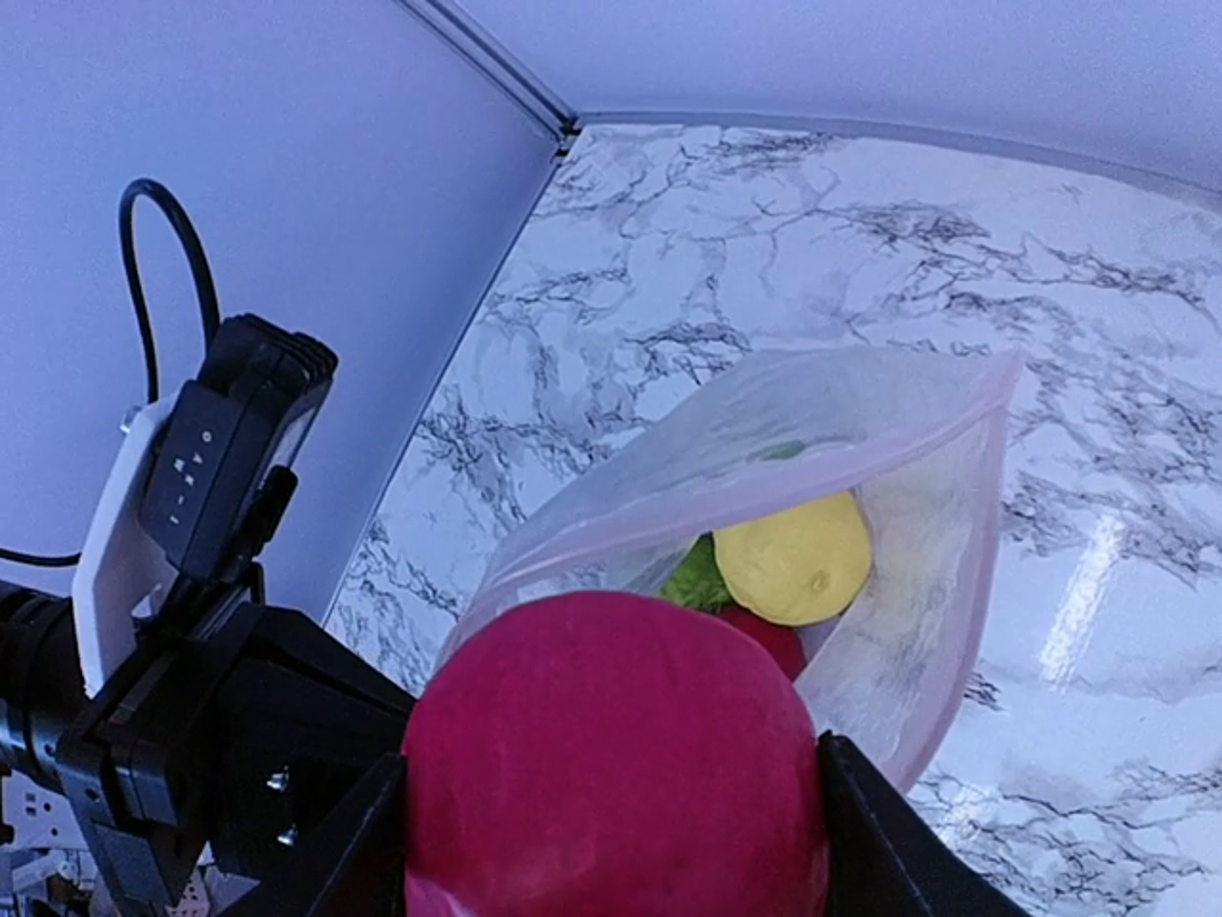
The true width of the food located at (795, 564) is 7.0 cm.
